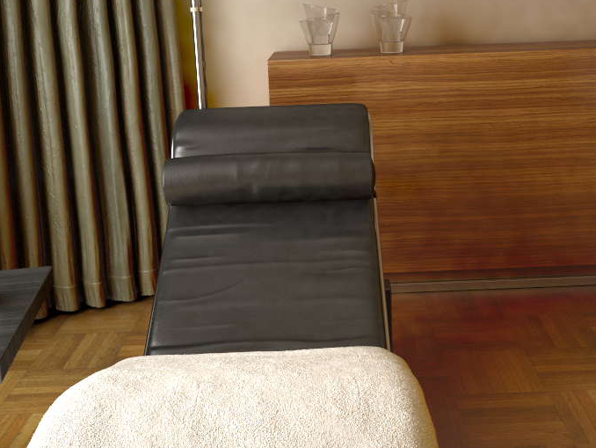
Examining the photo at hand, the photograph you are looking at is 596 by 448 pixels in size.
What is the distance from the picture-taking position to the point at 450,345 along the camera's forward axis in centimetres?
253

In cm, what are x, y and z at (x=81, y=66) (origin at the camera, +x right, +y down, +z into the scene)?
(-76, -55, 271)

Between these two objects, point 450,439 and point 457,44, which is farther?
point 457,44

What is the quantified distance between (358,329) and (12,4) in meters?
1.59

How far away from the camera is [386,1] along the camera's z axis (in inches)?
121

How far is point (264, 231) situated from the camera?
210cm

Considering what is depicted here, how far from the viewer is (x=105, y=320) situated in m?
2.89

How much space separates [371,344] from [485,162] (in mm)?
1202

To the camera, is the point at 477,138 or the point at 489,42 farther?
the point at 489,42

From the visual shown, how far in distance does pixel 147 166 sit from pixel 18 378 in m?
0.86

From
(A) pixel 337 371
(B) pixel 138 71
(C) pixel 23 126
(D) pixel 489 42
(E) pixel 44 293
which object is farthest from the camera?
(D) pixel 489 42

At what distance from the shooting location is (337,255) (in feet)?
6.64

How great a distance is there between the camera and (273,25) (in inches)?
123

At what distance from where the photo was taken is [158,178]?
298cm

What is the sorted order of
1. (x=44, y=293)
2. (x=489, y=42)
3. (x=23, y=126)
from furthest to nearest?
(x=489, y=42) → (x=23, y=126) → (x=44, y=293)

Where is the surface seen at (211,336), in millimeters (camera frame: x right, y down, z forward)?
(-202, 262, 1883)

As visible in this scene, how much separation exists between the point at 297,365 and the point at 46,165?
5.51 feet

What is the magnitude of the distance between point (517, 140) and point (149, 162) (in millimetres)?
1385

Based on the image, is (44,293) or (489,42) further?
(489,42)

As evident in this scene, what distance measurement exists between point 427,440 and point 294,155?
1052mm

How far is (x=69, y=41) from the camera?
267 centimetres

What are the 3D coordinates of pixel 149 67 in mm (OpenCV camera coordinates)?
(-550, -581, 2871)

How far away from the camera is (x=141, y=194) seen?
2937 mm
